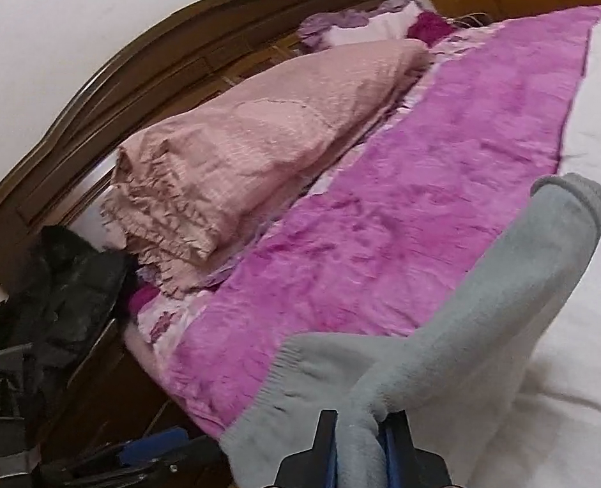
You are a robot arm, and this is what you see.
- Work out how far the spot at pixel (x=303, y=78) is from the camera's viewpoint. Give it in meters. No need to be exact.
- Around 0.87 meters.
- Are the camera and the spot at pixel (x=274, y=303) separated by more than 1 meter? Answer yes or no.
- No.
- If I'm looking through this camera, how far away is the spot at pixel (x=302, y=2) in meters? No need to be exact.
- Around 1.46 meters.
